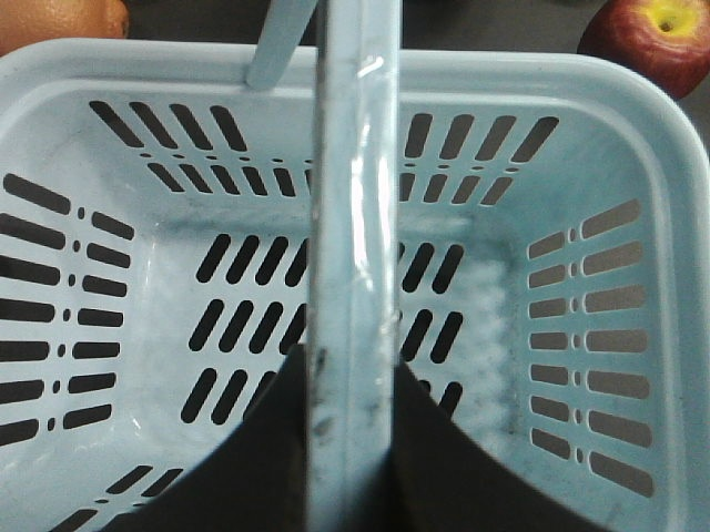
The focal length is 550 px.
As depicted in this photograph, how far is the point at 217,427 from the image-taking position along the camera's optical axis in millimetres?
319

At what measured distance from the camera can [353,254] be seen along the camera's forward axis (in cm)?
8.5

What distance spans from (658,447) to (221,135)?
21.4 cm

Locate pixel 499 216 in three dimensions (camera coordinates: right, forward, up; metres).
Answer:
(0.094, 0.316, 0.015)

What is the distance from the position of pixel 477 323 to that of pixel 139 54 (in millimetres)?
227

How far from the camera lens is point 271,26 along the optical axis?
170mm

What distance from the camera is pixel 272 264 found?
0.338 m

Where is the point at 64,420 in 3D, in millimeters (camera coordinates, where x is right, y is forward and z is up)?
(-137, 278, -90)

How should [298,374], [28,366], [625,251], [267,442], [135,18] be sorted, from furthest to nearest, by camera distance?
[135,18] > [28,366] > [625,251] > [298,374] > [267,442]

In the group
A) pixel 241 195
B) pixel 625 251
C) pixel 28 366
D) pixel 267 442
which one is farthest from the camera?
pixel 241 195

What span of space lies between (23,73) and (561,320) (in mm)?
264

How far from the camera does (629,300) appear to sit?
227 mm

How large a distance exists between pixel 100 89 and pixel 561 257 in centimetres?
22.7

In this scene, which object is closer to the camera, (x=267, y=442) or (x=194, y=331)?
(x=267, y=442)

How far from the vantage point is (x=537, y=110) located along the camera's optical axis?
0.215 meters

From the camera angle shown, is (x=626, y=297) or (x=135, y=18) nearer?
(x=626, y=297)

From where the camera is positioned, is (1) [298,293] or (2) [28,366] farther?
(1) [298,293]

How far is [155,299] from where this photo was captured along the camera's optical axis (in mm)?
338

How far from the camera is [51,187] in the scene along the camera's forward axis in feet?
0.833

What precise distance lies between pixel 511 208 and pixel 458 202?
0.095ft

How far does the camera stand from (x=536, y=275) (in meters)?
0.304

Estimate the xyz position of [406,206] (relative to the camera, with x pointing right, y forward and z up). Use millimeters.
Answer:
(40, 316, 21)

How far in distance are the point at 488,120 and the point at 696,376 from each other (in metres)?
0.119
